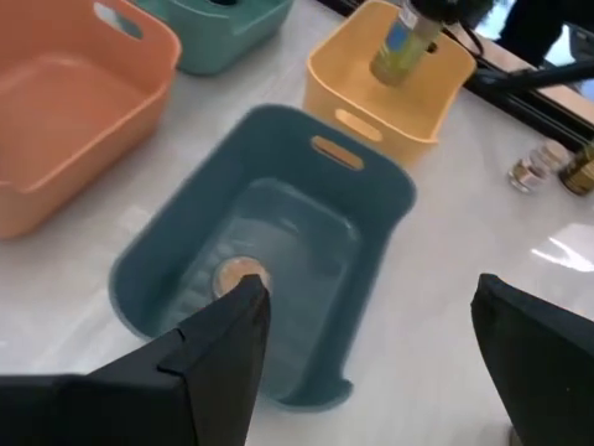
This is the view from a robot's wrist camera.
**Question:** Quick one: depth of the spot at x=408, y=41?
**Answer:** Around 40.2cm.

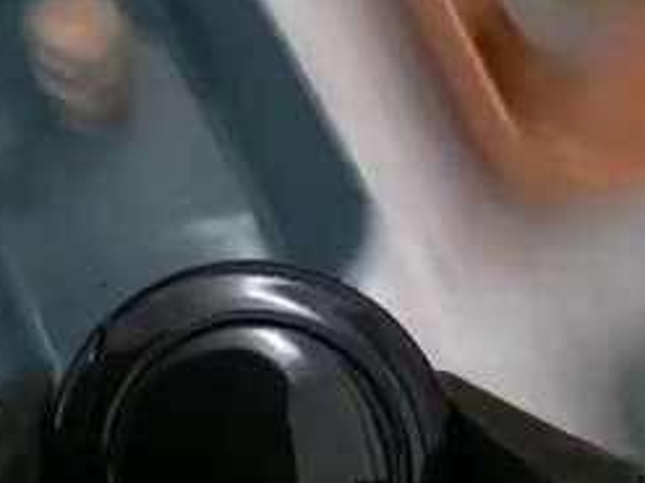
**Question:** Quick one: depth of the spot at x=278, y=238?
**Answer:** Around 35.9cm.

